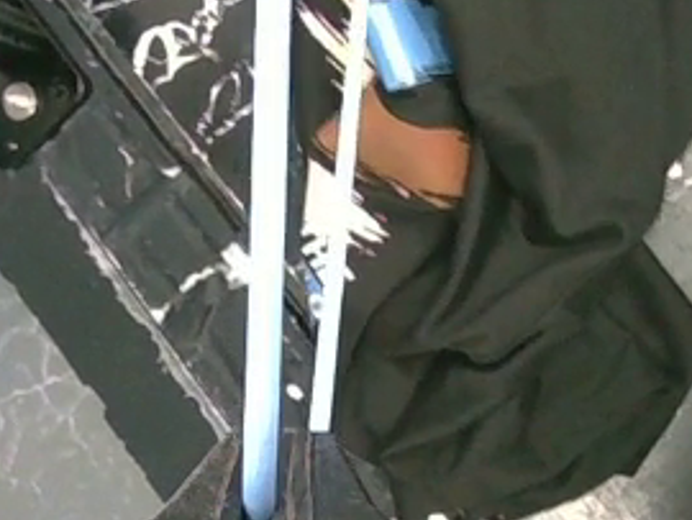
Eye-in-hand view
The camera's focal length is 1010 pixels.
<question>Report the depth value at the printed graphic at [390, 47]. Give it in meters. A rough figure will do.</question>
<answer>About 0.40m from the camera.</answer>
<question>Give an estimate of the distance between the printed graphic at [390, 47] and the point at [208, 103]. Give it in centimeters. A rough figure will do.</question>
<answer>Approximately 14cm.</answer>
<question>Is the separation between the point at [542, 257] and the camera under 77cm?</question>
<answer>Yes.</answer>
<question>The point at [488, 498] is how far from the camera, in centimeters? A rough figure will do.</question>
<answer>42cm.</answer>
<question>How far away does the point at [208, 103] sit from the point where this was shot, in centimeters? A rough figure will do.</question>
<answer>Around 51cm.</answer>
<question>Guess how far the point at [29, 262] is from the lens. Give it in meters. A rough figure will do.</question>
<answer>I'd estimate 0.54m.</answer>
